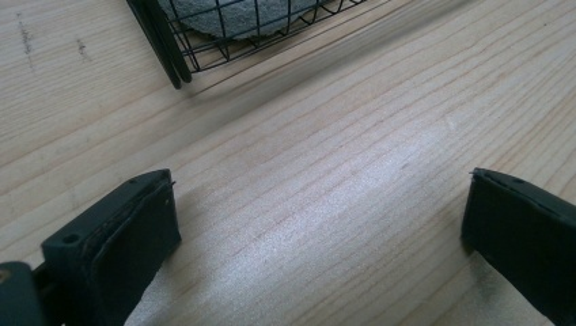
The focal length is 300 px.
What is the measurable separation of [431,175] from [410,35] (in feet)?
0.230

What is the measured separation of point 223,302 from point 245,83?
8.3 cm

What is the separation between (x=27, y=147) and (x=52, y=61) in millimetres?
44

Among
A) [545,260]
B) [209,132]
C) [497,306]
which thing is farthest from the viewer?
[209,132]

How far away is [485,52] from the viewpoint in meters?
0.130

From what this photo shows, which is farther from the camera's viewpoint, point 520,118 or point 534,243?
point 520,118

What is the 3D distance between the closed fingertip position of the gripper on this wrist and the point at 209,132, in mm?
44

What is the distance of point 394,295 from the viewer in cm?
8.8

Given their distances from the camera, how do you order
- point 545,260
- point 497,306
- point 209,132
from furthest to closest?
point 209,132
point 497,306
point 545,260

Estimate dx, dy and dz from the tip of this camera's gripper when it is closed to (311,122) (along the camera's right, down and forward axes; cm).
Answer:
(0.0, -2.3, 0.2)

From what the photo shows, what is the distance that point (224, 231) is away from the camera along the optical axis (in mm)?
97

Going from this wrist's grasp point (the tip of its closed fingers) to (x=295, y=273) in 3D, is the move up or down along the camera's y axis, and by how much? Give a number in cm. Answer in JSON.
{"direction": "down", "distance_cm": 2.7}

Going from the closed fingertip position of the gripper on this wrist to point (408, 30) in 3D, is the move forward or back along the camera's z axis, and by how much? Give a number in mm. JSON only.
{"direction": "forward", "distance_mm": 23}

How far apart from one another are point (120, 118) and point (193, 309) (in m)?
0.078

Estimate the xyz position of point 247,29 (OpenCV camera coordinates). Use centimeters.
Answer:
(-1.6, -5.3, 11.6)

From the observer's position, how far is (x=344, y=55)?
13.0cm

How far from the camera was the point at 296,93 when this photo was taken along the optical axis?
0.121m

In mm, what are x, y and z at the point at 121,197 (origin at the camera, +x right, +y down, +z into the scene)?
(-38, 8, 66)

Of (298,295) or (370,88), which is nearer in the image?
(298,295)

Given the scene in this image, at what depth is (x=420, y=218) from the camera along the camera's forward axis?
98 mm

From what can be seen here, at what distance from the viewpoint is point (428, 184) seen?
0.339ft

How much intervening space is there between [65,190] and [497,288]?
0.146 m

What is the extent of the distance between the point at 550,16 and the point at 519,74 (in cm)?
4.3

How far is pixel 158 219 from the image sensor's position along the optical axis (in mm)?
74

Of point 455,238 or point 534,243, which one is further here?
point 455,238

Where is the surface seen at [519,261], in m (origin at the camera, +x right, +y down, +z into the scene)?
(0.055, 0.023, 0.069)

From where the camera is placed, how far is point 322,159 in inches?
4.26
